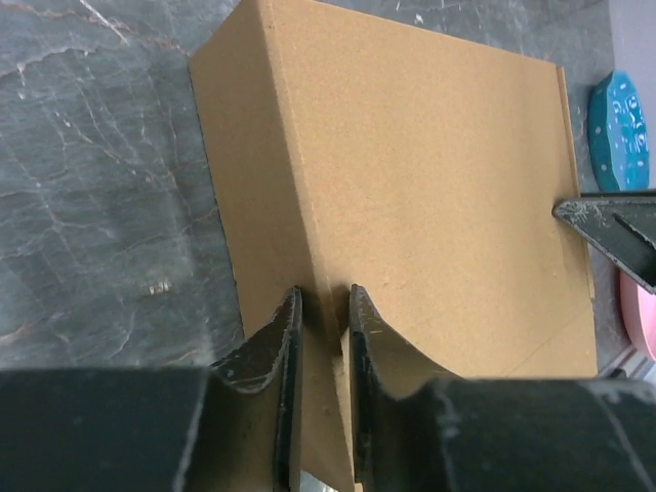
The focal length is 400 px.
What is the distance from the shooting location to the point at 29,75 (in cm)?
13.8

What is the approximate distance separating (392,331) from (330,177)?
2.55 inches

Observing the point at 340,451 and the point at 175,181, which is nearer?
the point at 340,451

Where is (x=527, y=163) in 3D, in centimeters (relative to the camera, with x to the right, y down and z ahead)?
(12.1, -5.2, 25.0)

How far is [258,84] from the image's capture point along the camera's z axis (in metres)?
0.136

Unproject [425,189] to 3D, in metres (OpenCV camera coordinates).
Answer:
(0.041, -0.026, 0.180)

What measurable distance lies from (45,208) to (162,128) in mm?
54

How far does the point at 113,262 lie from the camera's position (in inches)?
5.95

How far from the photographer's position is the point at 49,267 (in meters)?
0.138

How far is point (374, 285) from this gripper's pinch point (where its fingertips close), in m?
0.019

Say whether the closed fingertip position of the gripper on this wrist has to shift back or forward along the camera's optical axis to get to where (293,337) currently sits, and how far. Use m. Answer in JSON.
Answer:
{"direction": "back", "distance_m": 0.051}

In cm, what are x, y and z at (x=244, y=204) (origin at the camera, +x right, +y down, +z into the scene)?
(-3.6, -1.7, 16.0)

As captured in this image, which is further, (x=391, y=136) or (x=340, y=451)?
(x=391, y=136)

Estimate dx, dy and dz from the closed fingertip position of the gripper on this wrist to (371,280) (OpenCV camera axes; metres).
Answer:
(0.016, -0.006, 0.005)

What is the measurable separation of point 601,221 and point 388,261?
19.6 centimetres

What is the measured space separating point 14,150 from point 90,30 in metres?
0.055

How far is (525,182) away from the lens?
24.6 cm

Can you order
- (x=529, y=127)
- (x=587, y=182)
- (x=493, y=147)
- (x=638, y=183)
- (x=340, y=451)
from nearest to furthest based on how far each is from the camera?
(x=340, y=451), (x=493, y=147), (x=529, y=127), (x=587, y=182), (x=638, y=183)

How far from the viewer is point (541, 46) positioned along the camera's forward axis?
1.404 feet

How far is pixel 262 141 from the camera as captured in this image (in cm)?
14.2

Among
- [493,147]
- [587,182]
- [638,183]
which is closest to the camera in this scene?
[493,147]

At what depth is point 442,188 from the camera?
189mm

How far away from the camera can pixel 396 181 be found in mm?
167

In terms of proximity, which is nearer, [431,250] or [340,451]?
[340,451]

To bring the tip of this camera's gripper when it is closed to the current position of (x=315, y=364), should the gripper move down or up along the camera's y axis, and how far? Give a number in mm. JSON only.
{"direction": "down", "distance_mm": 23}

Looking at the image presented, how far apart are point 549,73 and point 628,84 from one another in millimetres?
400

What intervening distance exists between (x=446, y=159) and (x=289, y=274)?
3.89 inches
